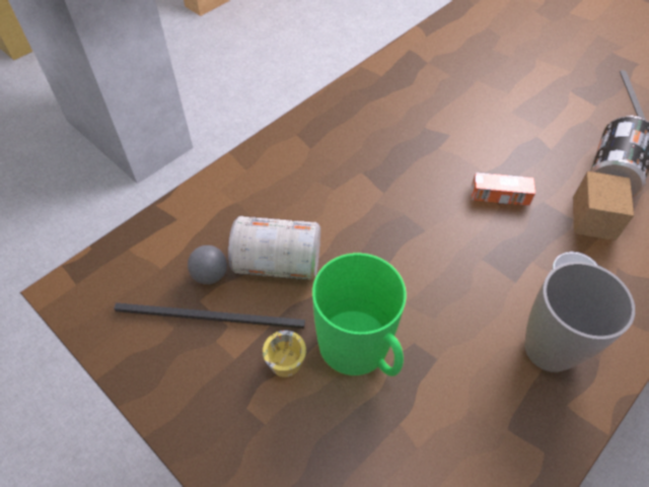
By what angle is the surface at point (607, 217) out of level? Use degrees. 89°
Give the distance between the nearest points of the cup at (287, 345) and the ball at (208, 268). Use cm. 11.4 centimeters
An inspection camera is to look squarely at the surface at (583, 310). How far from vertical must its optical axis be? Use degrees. 81°
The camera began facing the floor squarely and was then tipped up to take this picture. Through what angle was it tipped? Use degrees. 35°
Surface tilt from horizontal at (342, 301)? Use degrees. 86°
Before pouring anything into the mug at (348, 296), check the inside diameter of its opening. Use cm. 9.5 centimeters
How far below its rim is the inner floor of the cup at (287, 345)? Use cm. 3.0 centimeters
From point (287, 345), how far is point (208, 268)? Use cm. 14.0 centimeters
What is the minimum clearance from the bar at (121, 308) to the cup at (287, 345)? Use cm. 2.6 centimeters
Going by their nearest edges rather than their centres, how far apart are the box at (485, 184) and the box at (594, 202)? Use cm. 6.2 centimeters
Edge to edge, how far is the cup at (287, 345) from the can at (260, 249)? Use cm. 8.0 centimeters
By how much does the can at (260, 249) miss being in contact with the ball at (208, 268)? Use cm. 0.7 centimeters
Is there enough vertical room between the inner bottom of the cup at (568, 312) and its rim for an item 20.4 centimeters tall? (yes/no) No
